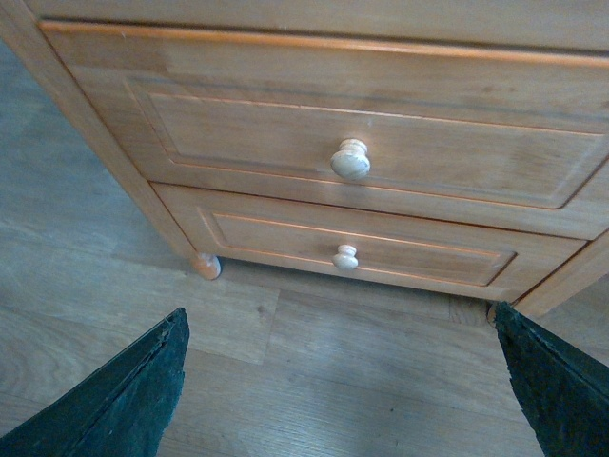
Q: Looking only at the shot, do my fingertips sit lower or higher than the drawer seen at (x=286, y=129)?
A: lower
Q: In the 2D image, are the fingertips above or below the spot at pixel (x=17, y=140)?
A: below
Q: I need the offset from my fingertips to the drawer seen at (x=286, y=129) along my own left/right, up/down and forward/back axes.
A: left by 0.8 inches; up by 0.2 inches; forward by 6.8 inches
